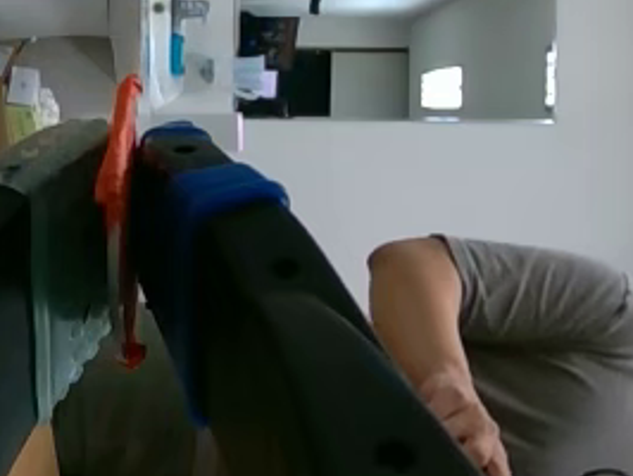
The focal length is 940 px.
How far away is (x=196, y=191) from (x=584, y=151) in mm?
2635

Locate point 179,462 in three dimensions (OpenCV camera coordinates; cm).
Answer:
(-14.9, 23.8, 101.7)

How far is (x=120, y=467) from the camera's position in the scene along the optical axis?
1024 millimetres

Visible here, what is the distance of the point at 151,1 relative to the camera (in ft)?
7.102

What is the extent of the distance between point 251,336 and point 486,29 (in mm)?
2971

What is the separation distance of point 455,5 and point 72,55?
138.6 cm

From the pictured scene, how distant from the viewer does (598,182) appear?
8.636ft

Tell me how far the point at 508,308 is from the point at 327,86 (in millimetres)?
2124

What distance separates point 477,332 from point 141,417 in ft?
1.233

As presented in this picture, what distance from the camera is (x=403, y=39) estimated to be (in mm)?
3196

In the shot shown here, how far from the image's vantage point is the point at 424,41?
10.489 feet

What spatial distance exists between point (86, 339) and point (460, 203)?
2.558 m

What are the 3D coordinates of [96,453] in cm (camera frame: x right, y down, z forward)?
(-24.1, 23.2, 102.2)

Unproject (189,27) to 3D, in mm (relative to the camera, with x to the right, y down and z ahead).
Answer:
(-344, -569, 2452)

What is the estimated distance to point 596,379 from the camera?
1073mm

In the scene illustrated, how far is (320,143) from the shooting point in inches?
102.71

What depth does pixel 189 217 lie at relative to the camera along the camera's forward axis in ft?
0.332

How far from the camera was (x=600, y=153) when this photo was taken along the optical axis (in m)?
2.622
